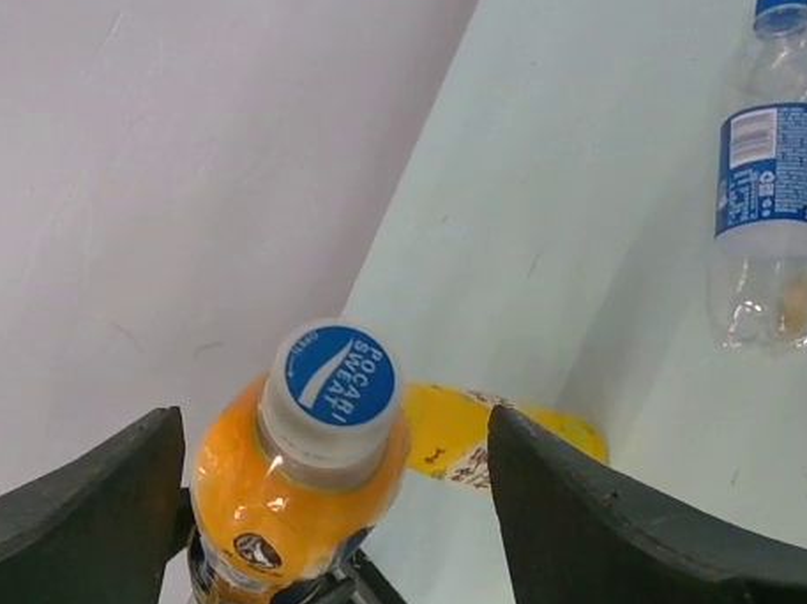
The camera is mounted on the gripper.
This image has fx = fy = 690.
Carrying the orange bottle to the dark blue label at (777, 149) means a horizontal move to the right in the frame.
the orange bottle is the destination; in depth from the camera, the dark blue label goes closer
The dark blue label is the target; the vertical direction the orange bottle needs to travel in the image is up.
